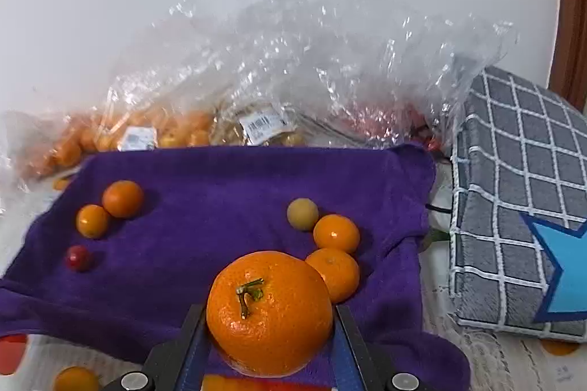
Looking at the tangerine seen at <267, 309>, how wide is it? Approximately 0.038m.
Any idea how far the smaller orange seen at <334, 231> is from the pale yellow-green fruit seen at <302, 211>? approx 0.038m
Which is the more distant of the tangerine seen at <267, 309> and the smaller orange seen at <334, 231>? Farther: the smaller orange
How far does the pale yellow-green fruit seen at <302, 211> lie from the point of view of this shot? Approximately 0.285m.
